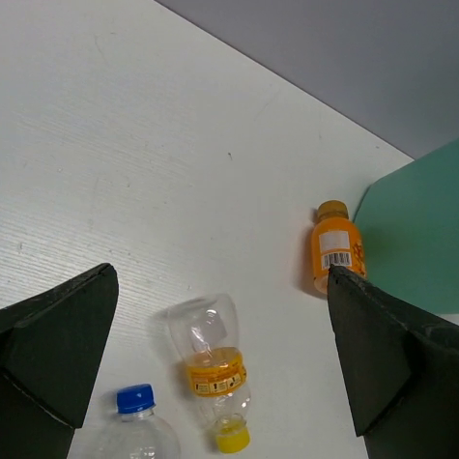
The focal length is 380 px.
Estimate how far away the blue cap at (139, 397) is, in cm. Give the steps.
True size ≈ 3.0 cm
Opposite edges: (117, 402), (153, 395)
Size in the image = √((153 − 117)² + (402 − 395)²) = 37 px
Depth = focal length × true size / size in the image = 380 × 3.0 / 37 = 30.8 cm
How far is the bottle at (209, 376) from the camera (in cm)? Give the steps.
True size ≈ 5.4 cm
Opposite edges: (188, 382), (245, 368)
Size in the image = √((245 − 188)² + (382 − 368)²) = 59 px
Depth = focal length × true size / size in the image = 380 × 5.4 / 59 = 34.8 cm
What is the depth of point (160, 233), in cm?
40.5
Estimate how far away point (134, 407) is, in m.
0.310
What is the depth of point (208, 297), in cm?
40.7
